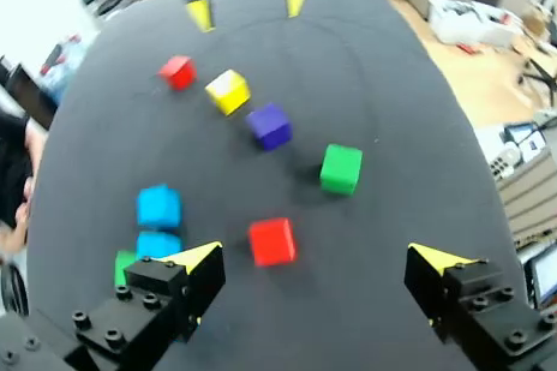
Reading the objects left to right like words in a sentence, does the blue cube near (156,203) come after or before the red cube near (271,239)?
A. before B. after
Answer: A
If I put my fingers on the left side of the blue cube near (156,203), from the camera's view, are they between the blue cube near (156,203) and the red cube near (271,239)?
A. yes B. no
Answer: B
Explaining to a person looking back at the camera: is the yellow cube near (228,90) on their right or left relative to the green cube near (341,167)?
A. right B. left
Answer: A
